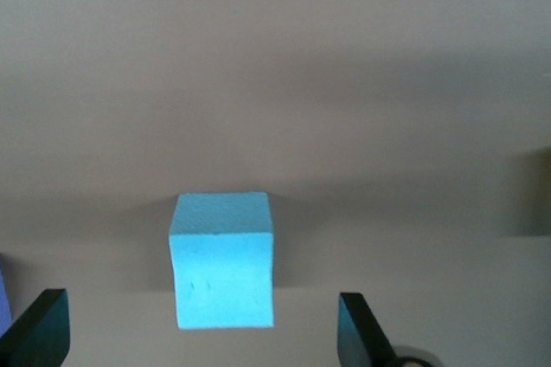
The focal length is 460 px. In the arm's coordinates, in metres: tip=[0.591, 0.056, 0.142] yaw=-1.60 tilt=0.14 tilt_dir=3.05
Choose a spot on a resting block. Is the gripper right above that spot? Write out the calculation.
Resting block: at (223, 231)
Going straight down, the gripper lands at: (220, 169)
Offset right in the picture ≈ 0.003 m
Offset up in the picture ≈ -0.020 m
Picture right, in the arm's axes = (cos(yaw), sin(yaw)) = (cos(-1.60), sin(-1.60)) = (-0.029, -1.000)
Picture up, in the arm's axes = (-sin(yaw), cos(yaw)) = (1.000, -0.029)
Move = offset right × picture right + offset up × picture up = 0.003 × (-0.029, -1.000) + (-0.020) × (1.000, -0.029) = (-0.020, -0.002) m
Goal = tip + move = (0.591, 0.056) + (-0.020, -0.002) = (0.571, 0.054) m
Distance to move = √((-0.020)² + (-0.002)²) = 0.02010 m
Lined up (within 0.02 m)? 0.02010 ≥ 0.02, so no
